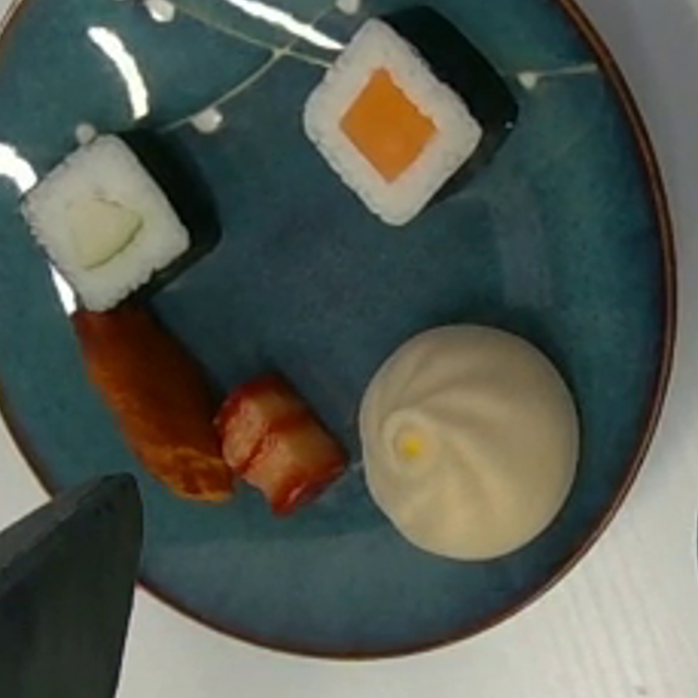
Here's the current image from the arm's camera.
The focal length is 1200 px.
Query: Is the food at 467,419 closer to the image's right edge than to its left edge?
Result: Yes.
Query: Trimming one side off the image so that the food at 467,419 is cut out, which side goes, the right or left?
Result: Right.
